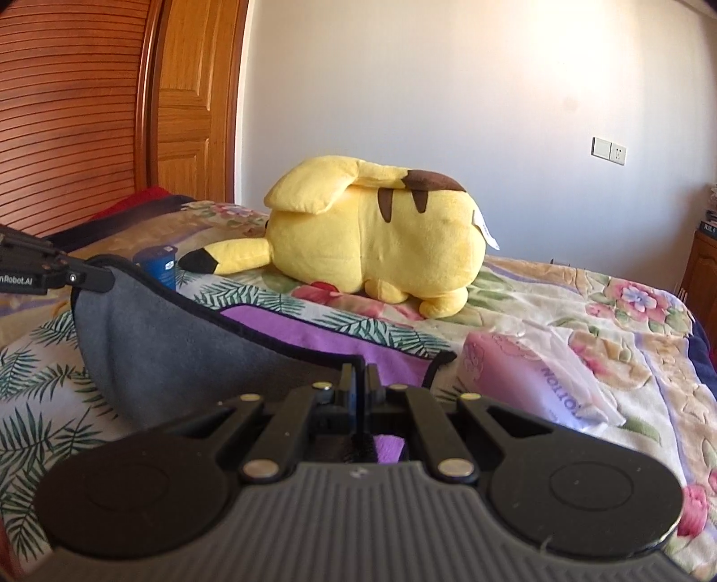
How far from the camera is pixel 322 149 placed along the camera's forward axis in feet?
5.04

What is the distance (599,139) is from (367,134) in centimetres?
106.1

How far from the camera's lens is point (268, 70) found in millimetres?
1450

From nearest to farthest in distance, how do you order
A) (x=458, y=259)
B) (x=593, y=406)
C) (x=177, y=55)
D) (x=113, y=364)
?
1. (x=113, y=364)
2. (x=593, y=406)
3. (x=458, y=259)
4. (x=177, y=55)

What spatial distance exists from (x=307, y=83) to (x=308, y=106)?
0.407ft

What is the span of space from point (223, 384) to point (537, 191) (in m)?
1.43

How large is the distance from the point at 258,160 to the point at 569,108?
159.6 cm

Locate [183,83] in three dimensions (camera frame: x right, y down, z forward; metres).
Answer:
(-0.852, -1.014, 1.186)

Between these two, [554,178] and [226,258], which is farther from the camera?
[554,178]

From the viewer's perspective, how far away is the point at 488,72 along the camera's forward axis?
110.3 centimetres

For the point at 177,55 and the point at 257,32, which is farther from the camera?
the point at 257,32

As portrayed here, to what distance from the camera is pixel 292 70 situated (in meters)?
1.41

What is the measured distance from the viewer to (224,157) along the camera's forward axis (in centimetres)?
162.8

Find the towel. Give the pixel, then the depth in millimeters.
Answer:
[179, 354], 174 millimeters

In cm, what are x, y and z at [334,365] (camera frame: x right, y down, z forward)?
(-1.3, 3.4, 15.7)

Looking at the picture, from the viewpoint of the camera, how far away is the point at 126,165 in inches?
27.09

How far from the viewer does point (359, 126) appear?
1.42 m

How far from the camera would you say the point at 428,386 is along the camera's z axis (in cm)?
31.6
